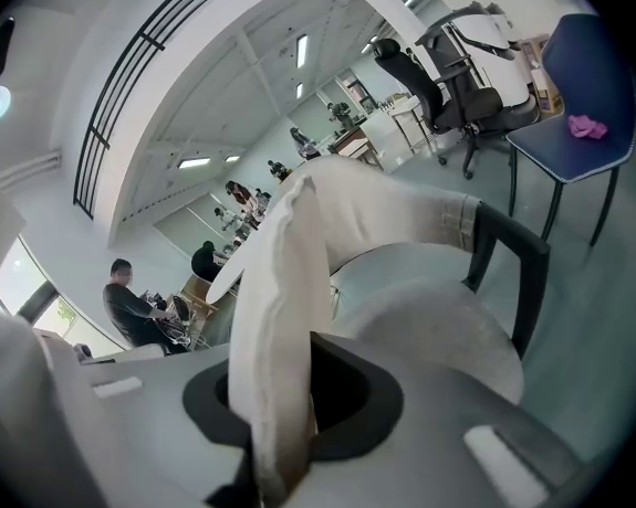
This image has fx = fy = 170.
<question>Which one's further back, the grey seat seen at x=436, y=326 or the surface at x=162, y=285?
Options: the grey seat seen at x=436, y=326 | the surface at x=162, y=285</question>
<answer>the surface at x=162, y=285</answer>
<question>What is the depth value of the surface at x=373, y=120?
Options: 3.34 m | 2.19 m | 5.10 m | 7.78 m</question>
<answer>3.34 m</answer>
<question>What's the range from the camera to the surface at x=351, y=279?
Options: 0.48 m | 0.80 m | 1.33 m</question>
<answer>0.48 m</answer>
